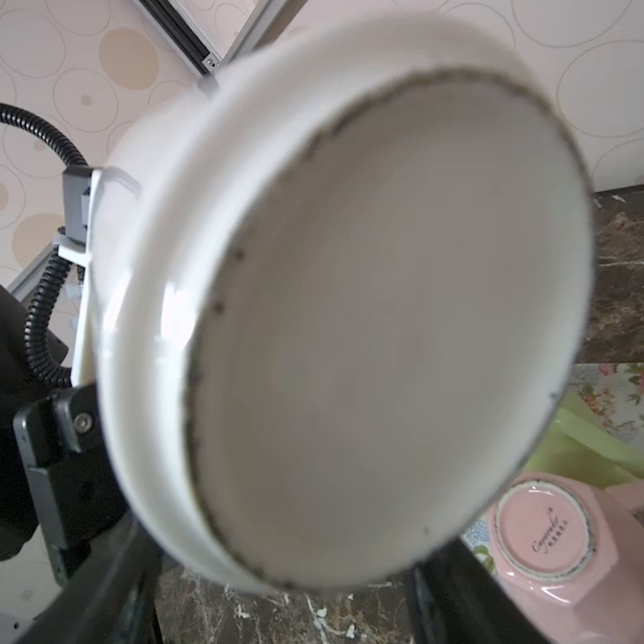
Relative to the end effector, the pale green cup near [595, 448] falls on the right.
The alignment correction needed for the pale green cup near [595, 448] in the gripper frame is 194 mm to the right and 104 mm down.
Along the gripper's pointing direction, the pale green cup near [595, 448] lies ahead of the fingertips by 120 mm.
